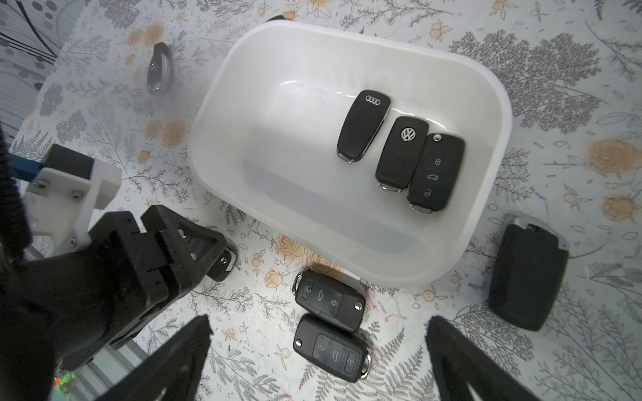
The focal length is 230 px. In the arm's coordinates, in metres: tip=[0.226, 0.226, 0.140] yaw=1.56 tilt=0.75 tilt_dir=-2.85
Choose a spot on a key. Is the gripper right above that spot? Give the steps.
Key: at (326, 346)
Where the gripper would land: (351, 293)
Error right in the image ≈ -0.024 m
Error up in the image ≈ -0.041 m
Image right, in the arm's axes = (cos(yaw), sin(yaw)) = (cos(1.56), sin(1.56)) = (0.011, 1.000)
Image up, in the arm's axes = (-sin(yaw), cos(yaw)) = (-1.000, 0.011)
Move = error right × image right + error up × image up = -0.024 × (0.011, 1.000) + (-0.041) × (-1.000, 0.011) = (0.041, -0.024) m
New position = tip + move = (0.226, 0.226) + (0.041, -0.024) = (0.267, 0.202) m
Length of the move = √(0.041² + (-0.024)²) = 0.048 m
Lined up (within 0.02 m)? 0.048 ≥ 0.02, so no
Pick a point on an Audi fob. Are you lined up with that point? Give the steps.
Audi fob: at (371, 106)
Where the gripper would land: (351, 293)
Error right in the image ≈ 0.025 m
Error up in the image ≈ 0.164 m
Image right, in the arm's axes = (cos(yaw), sin(yaw)) = (cos(1.56), sin(1.56)) = (0.011, 1.000)
Image up, in the arm's axes = (-sin(yaw), cos(yaw)) = (-1.000, 0.011)
Move = error right × image right + error up × image up = 0.025 × (0.011, 1.000) + 0.164 × (-1.000, 0.011) = (-0.164, 0.027) m
New position = tip + move = (0.226, 0.226) + (-0.164, 0.027) = (0.062, 0.253) m
Length of the move = √((-0.164)² + 0.027²) = 0.166 m
Lined up (within 0.02 m)? 0.166 ≥ 0.02, so no
